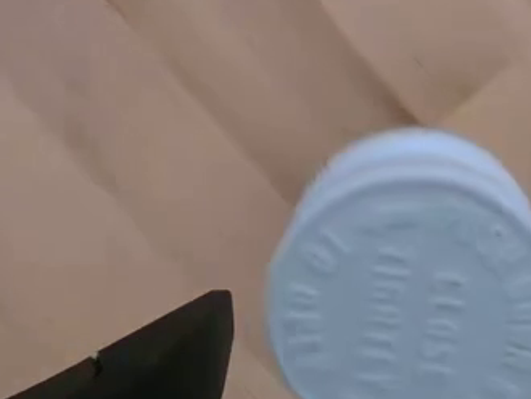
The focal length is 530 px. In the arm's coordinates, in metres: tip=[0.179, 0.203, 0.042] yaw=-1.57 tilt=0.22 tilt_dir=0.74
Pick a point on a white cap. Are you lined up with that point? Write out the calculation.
White cap: pixel (420, 303)
Spot straight below the gripper: (394, 309)
Offset right in the image ≈ 0.005 m
Offset up in the image ≈ 0.012 m
Image right, in the arm's axes = (cos(yaw), sin(yaw)) = (cos(-1.57), sin(-1.57)) = (0.001, -1.000)
Image up, in the arm's axes = (-sin(yaw), cos(yaw)) = (1.000, 0.001)
Move = offset right × image right + offset up × image up = 0.005 × (0.001, -1.000) + 0.012 × (1.000, 0.001) = (0.012, -0.005) m
Target = tip + move = (0.179, 0.203) + (0.012, -0.005) = (0.191, 0.198) m
Distance to move = √(0.012² + (-0.005)²) = 0.013 m
Lined up (within 0.02 m)? 0.013 < 0.02, so yes
